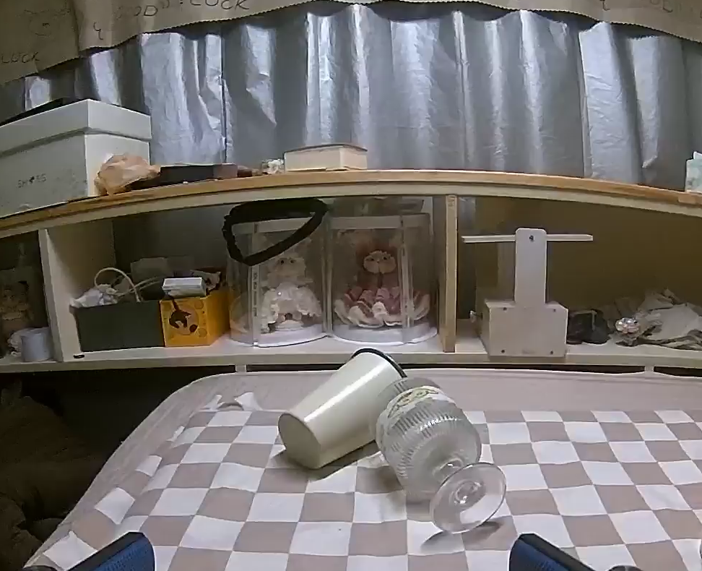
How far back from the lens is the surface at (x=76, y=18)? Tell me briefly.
The camera is separated from the surface at (x=76, y=18) by 1071 mm.
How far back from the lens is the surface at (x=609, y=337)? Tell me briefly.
The camera is separated from the surface at (x=609, y=337) by 916 mm.
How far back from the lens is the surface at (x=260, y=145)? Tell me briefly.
The camera is separated from the surface at (x=260, y=145) by 1163 mm.
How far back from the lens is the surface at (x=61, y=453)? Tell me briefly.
The camera is separated from the surface at (x=61, y=453) by 680 mm.
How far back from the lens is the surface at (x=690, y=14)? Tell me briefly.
The camera is separated from the surface at (x=690, y=14) by 959 mm.
